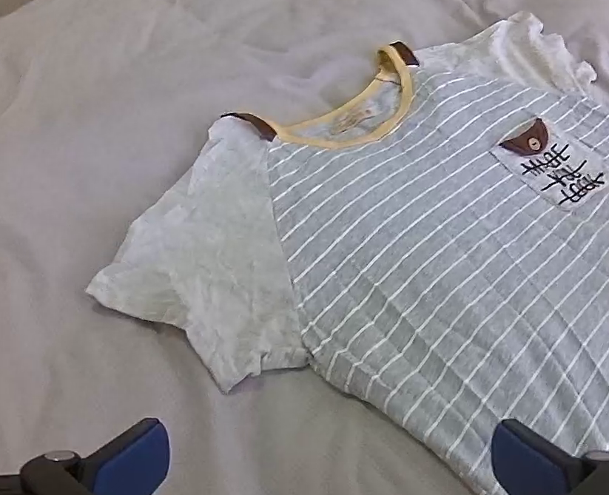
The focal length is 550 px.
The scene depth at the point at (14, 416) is 0.397 m.
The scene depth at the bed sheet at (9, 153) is 0.627 m.
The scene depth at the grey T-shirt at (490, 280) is 0.442 m.
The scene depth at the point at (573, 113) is 0.597 m.
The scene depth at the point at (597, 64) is 0.652 m.
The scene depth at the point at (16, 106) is 0.695 m.
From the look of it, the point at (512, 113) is 0.601 m from the camera.
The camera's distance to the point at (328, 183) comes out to 0.551 m.
